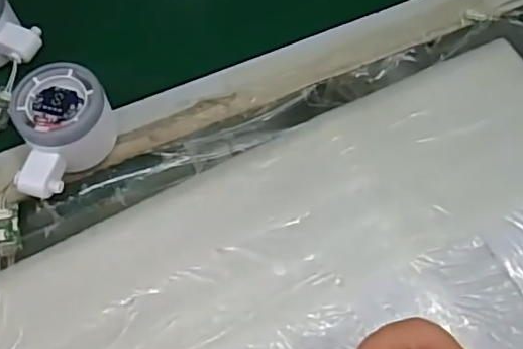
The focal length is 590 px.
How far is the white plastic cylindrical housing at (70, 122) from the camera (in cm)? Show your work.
Opposite edges: (48, 63), (47, 199)
Real size: about 9.0 cm
Apparent size = sqrt((48 - 47)^2 + (199 - 63)^2) = 136 px
Depth = focal length * real size / apparent size = 590 * 9.0 / 136 = 39.0 cm
